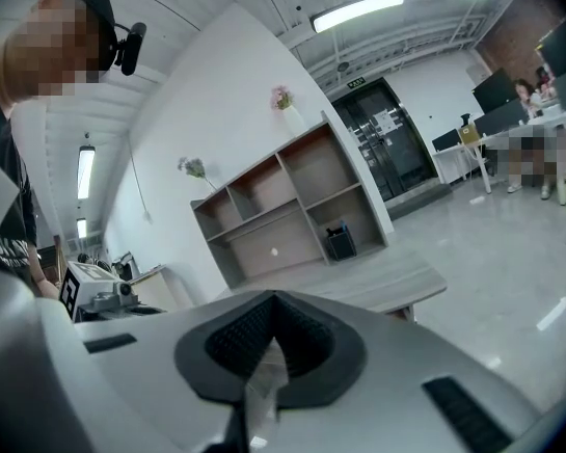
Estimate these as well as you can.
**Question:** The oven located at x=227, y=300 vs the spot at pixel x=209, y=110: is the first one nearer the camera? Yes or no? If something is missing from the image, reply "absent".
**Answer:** absent

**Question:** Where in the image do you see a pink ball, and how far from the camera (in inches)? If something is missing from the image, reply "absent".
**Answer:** absent

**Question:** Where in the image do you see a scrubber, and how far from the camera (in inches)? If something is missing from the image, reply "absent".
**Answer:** absent

